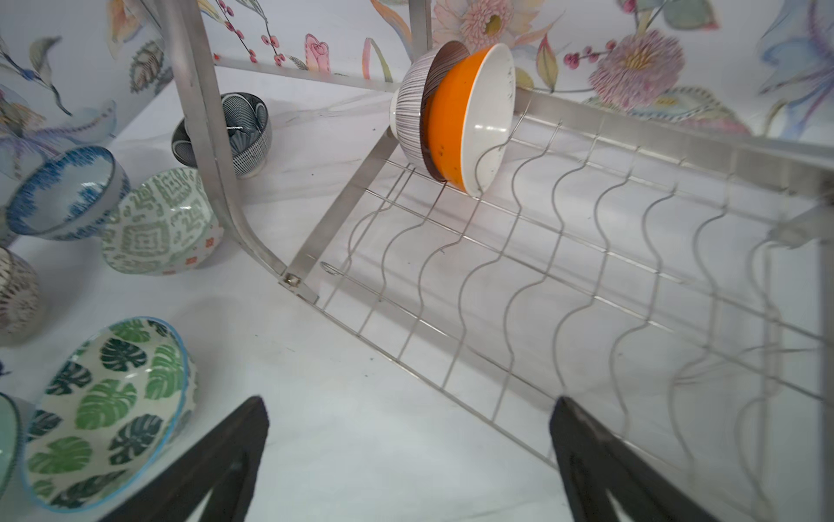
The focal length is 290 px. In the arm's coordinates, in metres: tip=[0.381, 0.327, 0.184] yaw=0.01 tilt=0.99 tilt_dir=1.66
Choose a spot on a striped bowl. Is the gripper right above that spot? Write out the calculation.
Striped bowl: pixel (427, 71)
Going straight down, the gripper lands at: (426, 421)
Offset right in the image ≈ 0.015 m
Offset up in the image ≈ 0.223 m
Image right, in the arm's axes = (cos(yaw), sin(yaw)) = (cos(0.01), sin(0.01)) = (1.000, 0.010)
Image up, in the arm's axes = (-sin(yaw), cos(yaw)) = (-0.010, 1.000)
Move = offset right · image right + offset up · image up = 0.015 · (1.000, 0.010) + 0.223 · (-0.010, 1.000) = (0.013, 0.223) m
New position = tip + move = (0.381, 0.327) + (0.013, 0.223) = (0.394, 0.550) m
Length of the move = √(0.013² + 0.223²) = 0.223 m
Lined up (within 0.02 m)? 0.223 ≥ 0.02, so no
